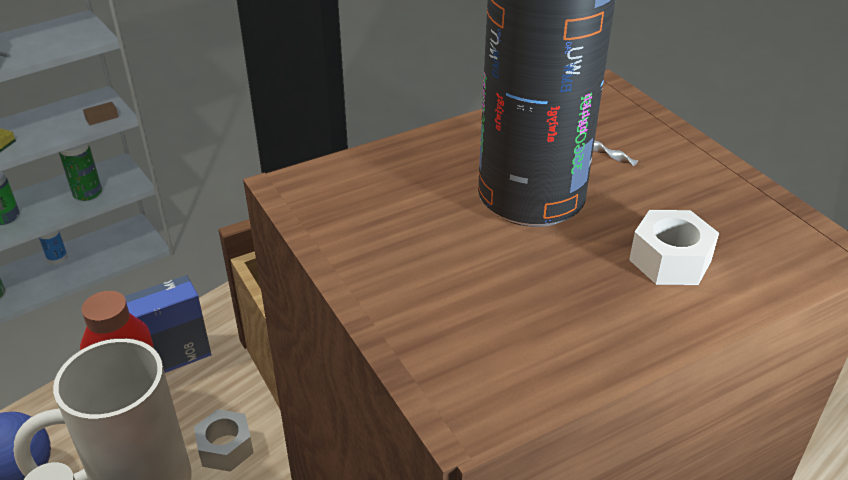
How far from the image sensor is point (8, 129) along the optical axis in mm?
1987

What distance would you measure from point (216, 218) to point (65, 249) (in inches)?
15.42

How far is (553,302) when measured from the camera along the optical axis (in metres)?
0.38

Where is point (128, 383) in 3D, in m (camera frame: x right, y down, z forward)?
(-0.209, 0.101, 0.619)

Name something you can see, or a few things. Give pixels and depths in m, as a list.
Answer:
- mug (119, 434): 0.556 m

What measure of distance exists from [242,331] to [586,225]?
1.240 ft

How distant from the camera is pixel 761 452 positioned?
1.469 ft

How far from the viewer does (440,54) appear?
10.249 feet

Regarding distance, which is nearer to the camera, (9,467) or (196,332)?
(9,467)

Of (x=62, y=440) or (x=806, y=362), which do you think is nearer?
(x=806, y=362)

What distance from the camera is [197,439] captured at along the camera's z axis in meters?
0.65

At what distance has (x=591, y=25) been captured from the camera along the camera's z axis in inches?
13.84

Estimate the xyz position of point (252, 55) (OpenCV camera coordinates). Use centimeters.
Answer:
(-41.1, -44.2, 210.1)

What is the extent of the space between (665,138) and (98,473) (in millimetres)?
420

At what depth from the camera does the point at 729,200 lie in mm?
434

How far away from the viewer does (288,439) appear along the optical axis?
57.2 centimetres

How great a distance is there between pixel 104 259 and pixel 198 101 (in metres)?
0.81

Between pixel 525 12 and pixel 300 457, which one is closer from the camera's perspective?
pixel 525 12
